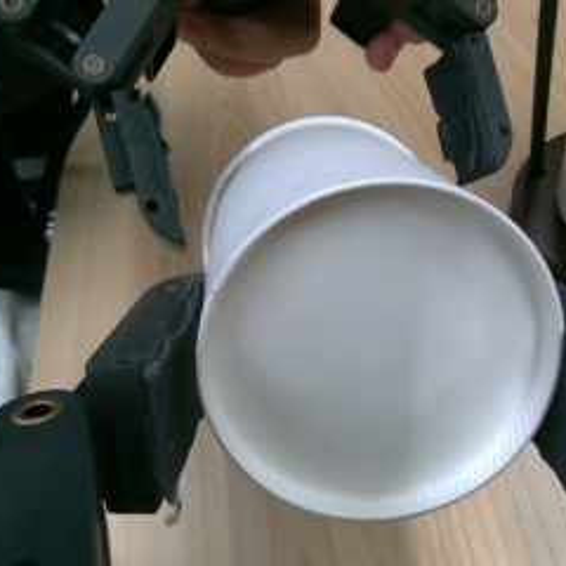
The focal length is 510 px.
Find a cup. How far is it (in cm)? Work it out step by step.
Pixel: (380, 364)
Endpoints: (203, 310), (561, 329)
Size in pixels = √((561 - 203)² + (329 - 310)²) = 359 px
True size ≈ 5.4 cm
Depth = focal length · true size / size in pixels = 510 · 5.4 / 359 = 7.7 cm
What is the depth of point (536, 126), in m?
0.231
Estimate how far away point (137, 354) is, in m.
0.070
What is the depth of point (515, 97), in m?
0.310
